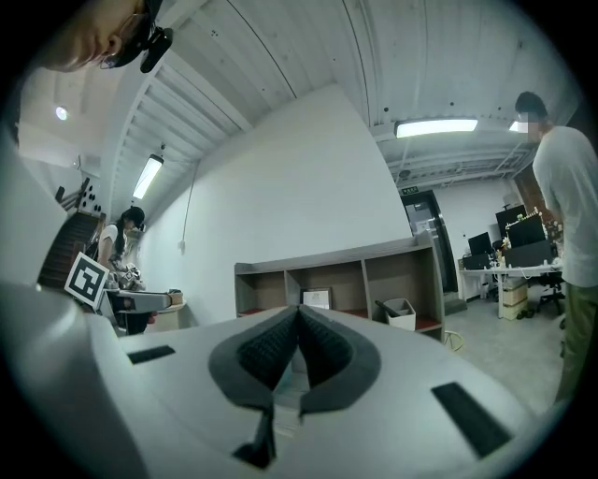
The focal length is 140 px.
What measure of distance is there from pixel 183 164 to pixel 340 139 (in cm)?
212.6

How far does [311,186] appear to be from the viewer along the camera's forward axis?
758mm

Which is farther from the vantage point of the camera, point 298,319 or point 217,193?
point 217,193

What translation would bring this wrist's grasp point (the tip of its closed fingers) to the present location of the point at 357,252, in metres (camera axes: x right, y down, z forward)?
(0.255, 0.010, 0.464)

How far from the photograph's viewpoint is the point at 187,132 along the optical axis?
1.158 metres

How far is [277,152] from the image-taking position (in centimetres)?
93.5

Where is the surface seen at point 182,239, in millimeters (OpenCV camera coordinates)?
(-1286, 30, 1299)

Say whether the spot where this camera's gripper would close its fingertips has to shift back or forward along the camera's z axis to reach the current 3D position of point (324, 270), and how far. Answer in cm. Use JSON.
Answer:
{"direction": "forward", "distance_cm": 51.8}

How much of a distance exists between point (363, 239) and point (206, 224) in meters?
1.253

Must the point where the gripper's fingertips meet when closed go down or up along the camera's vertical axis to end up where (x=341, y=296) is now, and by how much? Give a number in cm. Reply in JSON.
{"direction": "down", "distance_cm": 20.2}

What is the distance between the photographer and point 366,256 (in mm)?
451

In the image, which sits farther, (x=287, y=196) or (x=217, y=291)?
(x=217, y=291)

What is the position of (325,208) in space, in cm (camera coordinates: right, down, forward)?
(13.5, -14.7, 69.6)

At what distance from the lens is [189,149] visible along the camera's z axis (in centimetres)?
137.8

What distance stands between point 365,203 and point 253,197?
71.1cm

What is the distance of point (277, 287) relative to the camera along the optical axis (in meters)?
0.708

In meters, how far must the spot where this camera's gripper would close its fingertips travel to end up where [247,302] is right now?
0.714

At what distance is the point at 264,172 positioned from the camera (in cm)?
94.0

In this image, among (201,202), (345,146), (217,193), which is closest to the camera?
(345,146)

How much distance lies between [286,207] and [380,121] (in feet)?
5.747

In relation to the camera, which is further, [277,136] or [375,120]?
[375,120]

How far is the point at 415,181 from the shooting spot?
7.507 ft

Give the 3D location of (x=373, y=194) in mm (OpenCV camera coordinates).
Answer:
(355, -206, 612)

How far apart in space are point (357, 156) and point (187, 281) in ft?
5.594

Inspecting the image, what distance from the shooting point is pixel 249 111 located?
43.64 inches

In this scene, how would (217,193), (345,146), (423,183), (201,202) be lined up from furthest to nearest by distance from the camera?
(423,183) > (201,202) > (217,193) > (345,146)

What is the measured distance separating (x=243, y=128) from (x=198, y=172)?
85.3 centimetres
